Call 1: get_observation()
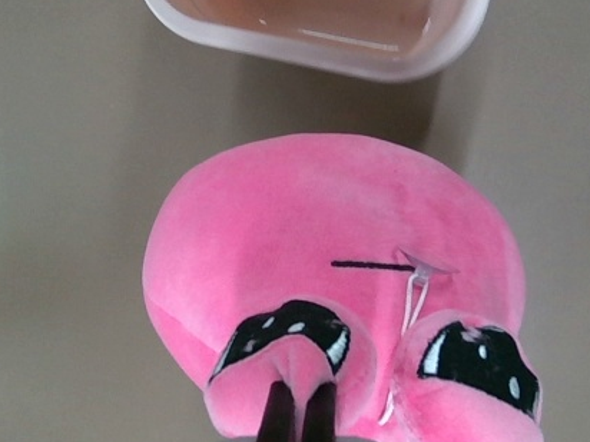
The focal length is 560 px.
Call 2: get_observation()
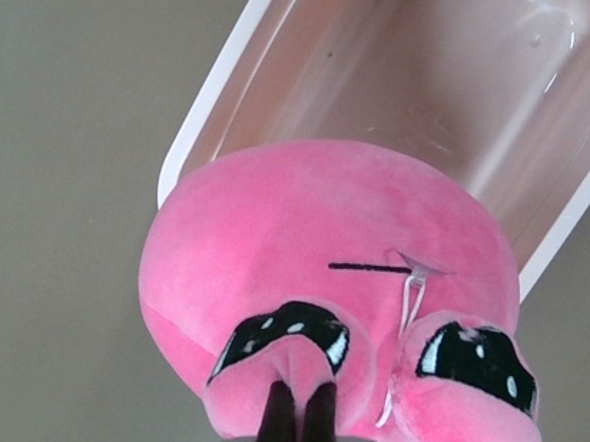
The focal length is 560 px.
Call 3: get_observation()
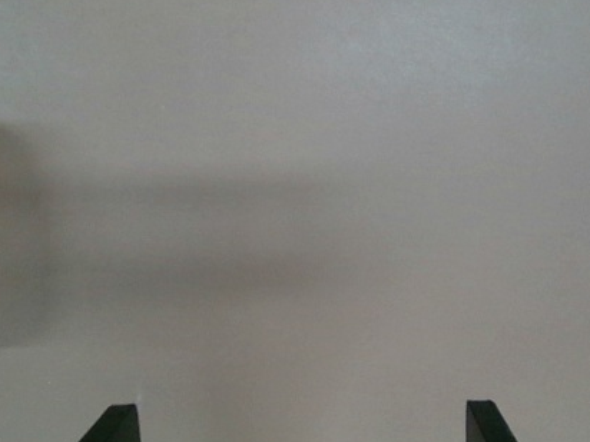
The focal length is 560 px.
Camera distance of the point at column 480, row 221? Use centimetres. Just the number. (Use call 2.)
23.3

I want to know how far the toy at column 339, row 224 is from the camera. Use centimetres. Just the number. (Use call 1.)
22.2

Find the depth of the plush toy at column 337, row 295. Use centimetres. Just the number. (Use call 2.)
20.1

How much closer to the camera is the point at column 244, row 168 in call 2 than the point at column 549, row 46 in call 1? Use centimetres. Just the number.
20.5

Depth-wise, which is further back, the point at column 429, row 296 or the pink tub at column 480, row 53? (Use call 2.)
pink tub at column 480, row 53

